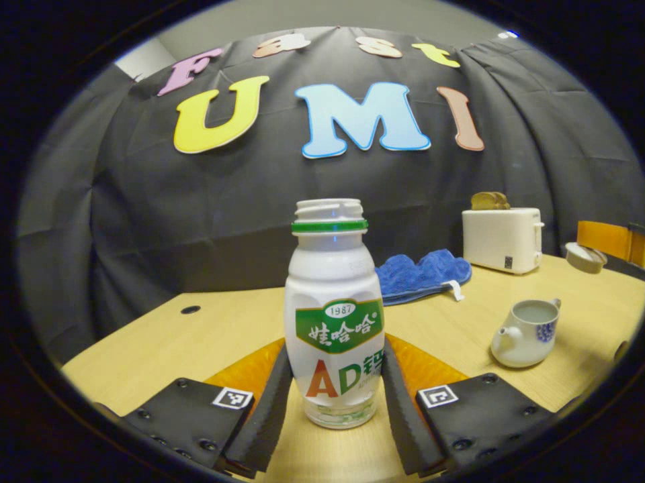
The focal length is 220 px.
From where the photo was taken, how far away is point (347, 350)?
98mm

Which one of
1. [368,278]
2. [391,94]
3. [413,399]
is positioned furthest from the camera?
[391,94]

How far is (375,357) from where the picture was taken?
0.108 m

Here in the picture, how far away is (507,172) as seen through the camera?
20.56 inches

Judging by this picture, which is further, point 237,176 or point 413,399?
point 237,176

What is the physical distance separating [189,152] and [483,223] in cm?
90.4

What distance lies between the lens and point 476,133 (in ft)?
1.676

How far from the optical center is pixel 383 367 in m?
0.107

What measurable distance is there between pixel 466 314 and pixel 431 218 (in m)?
0.350

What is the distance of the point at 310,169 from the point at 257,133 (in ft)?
0.693

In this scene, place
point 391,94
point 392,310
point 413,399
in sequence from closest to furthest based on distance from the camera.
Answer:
1. point 413,399
2. point 392,310
3. point 391,94

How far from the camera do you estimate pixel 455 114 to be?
0.507 metres

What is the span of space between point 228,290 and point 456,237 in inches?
28.14

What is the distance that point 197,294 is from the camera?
23.36 inches

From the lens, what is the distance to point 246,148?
21.22 inches

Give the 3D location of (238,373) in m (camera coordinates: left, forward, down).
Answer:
(0.047, 0.090, 0.081)

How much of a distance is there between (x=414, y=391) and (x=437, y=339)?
0.719 ft

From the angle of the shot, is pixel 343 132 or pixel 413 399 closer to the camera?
pixel 413 399

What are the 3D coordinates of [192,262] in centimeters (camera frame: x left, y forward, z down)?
(41.1, 58.7, 7.4)

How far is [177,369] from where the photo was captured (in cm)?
21.2

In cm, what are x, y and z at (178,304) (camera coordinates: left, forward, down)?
(43.1, 50.8, 21.0)

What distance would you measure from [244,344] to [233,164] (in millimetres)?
521

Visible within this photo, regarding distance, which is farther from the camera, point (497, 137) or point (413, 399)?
point (497, 137)
